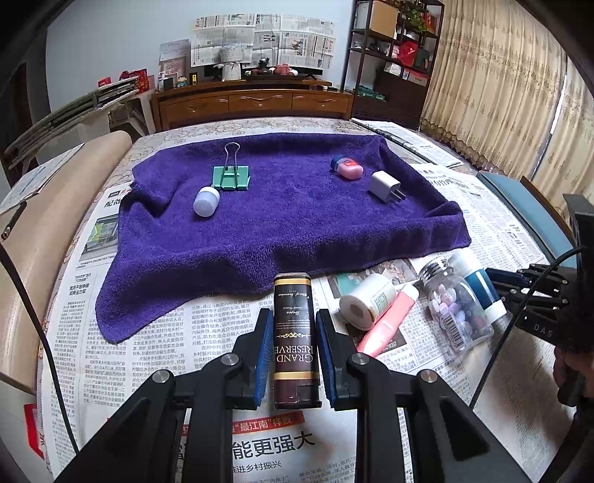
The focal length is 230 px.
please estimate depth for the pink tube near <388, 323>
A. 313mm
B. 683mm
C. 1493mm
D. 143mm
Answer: D
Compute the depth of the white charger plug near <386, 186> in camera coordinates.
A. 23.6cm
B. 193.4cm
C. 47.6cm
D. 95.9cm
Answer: A
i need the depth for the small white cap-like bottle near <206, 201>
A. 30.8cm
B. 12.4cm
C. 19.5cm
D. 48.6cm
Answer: C
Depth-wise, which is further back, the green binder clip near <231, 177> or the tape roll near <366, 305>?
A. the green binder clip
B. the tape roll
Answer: A
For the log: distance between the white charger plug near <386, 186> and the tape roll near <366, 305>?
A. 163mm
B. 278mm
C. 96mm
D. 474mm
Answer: A
